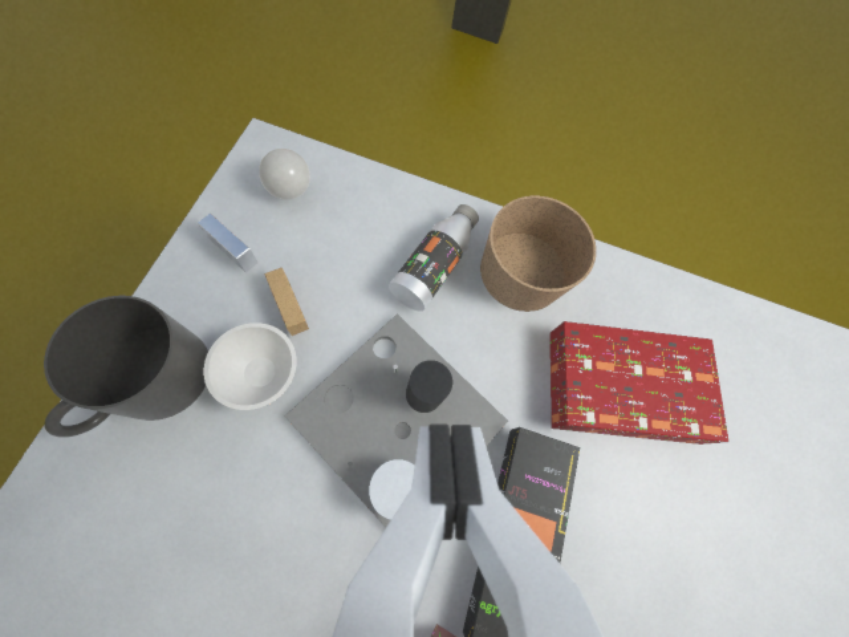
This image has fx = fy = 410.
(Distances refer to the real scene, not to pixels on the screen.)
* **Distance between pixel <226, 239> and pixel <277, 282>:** 0.073 m
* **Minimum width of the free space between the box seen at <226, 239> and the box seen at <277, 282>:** 0.030 m
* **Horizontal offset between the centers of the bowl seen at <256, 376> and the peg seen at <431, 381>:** 0.172 m
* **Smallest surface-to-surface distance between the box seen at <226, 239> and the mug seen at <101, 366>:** 0.085 m
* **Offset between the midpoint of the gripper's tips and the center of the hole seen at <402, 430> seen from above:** 0.028 m
